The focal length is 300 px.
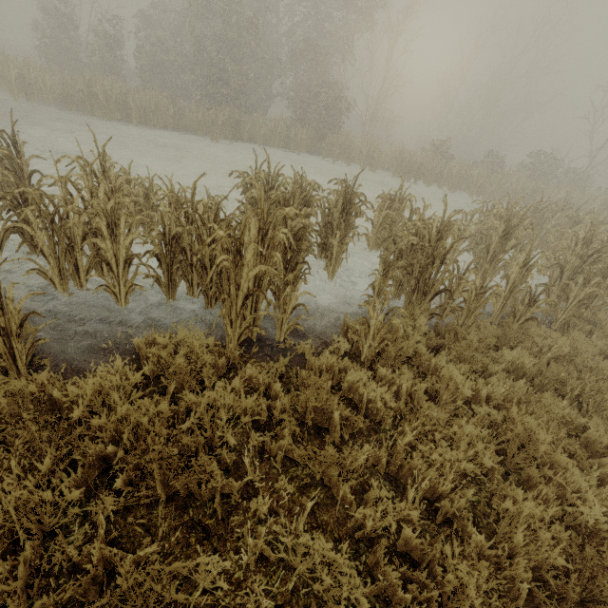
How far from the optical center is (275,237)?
383 cm

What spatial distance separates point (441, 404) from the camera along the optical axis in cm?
390

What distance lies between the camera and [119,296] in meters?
4.27

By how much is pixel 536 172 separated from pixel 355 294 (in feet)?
82.9

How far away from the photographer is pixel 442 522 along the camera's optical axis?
275 centimetres

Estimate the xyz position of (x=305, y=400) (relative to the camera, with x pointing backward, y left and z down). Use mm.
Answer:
(-3225, -15, 1023)

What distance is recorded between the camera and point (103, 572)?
2029 mm

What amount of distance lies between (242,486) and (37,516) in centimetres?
143

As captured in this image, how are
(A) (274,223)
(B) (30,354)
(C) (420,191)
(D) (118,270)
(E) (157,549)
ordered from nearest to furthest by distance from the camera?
(E) (157,549), (B) (30,354), (D) (118,270), (A) (274,223), (C) (420,191)

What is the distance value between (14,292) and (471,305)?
22.2 feet

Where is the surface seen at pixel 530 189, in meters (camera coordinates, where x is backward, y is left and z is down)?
(-18.72, -13.95, -7.05)

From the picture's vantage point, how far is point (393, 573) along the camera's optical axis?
2102mm

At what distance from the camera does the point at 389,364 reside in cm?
408

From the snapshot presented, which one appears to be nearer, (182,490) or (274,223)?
(182,490)

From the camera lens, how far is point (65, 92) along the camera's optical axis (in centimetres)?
1633

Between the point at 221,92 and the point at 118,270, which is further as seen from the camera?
the point at 221,92

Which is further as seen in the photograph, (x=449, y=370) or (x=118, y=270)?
(x=118, y=270)

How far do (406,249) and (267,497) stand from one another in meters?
4.55

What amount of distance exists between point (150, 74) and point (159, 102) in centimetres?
708

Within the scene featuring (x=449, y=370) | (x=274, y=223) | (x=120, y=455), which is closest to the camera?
(x=120, y=455)

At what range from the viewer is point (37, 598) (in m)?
1.91

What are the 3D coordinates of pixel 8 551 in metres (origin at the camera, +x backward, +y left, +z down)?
(-1.99, 1.94, 1.62)
